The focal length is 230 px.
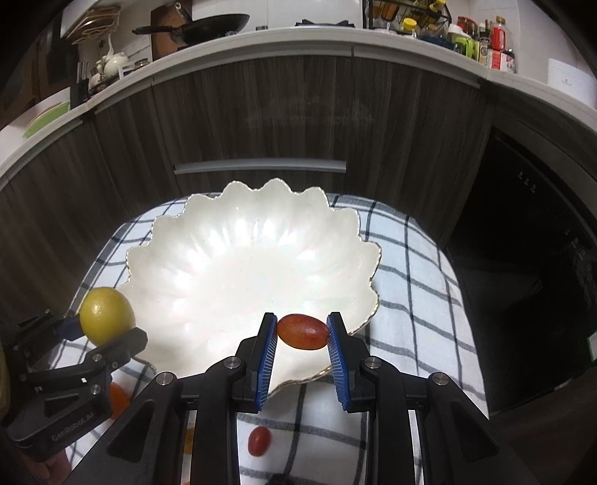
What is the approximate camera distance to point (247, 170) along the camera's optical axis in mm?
659

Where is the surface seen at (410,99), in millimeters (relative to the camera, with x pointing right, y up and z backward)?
(275, 400, -430)

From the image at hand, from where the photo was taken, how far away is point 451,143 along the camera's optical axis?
48.5cm

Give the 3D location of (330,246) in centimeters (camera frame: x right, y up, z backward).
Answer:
(3.4, 1.3, -27.0)

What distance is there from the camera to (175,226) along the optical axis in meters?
0.279

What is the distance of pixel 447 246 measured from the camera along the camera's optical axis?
2.296ft

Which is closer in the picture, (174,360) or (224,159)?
(174,360)

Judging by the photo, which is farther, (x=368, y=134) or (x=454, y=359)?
(x=368, y=134)

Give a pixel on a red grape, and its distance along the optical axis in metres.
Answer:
(303, 331), 0.108 metres

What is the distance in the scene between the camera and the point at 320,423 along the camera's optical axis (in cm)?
16.5

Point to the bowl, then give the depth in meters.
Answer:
(261, 224), 0.315 meters

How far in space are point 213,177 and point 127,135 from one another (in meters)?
0.402

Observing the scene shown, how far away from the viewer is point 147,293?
0.736 feet

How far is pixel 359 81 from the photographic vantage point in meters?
0.425

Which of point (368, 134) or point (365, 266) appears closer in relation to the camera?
point (365, 266)

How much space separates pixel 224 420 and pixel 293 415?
6.27 inches

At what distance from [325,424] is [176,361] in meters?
0.149

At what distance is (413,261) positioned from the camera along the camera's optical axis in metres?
0.281

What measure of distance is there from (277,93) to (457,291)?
0.582 m
